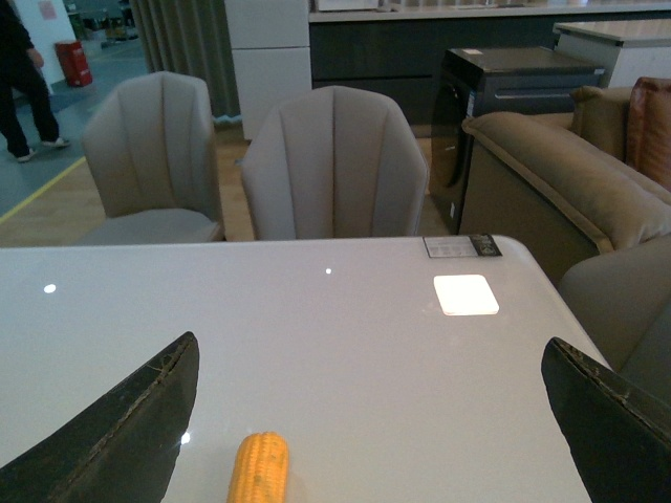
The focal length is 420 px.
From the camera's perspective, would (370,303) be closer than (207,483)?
No

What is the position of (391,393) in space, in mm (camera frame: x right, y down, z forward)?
(69, 171, 519)

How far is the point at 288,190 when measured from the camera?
1.029 m

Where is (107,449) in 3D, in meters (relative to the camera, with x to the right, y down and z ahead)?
(-0.036, 0.031, 0.066)

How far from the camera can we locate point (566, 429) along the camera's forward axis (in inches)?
3.64

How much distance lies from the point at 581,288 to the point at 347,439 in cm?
46.0

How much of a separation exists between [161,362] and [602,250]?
1102 mm

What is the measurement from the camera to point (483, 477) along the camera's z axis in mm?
426

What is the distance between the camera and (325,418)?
48.5cm

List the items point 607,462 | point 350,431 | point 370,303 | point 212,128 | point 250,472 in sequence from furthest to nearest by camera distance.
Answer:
point 212,128, point 370,303, point 350,431, point 250,472, point 607,462

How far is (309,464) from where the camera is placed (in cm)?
43.0

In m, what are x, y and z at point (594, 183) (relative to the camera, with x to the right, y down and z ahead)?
(0.653, -0.183, 1.043)

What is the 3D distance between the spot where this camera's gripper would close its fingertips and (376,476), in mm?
382

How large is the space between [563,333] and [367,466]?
36.4 cm

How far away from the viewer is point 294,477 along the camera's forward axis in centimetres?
41.7

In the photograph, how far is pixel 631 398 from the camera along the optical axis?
77 mm

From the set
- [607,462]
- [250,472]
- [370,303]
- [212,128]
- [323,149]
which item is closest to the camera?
[607,462]

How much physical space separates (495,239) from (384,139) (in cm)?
35.3

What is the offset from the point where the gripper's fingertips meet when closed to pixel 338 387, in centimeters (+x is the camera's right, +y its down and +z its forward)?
(-0.5, 14.3, 42.7)

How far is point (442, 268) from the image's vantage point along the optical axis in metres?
0.754

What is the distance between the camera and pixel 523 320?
636mm

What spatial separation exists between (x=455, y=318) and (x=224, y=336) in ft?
1.145

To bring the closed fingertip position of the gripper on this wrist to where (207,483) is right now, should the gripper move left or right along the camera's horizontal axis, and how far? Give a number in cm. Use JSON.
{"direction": "left", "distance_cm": 13.4}

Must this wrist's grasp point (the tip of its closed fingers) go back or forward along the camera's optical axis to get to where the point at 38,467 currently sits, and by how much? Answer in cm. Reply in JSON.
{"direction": "back", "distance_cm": 3.9}

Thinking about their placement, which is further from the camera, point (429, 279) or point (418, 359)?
point (429, 279)

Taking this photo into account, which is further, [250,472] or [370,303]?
[370,303]

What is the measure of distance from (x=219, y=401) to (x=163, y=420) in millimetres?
461
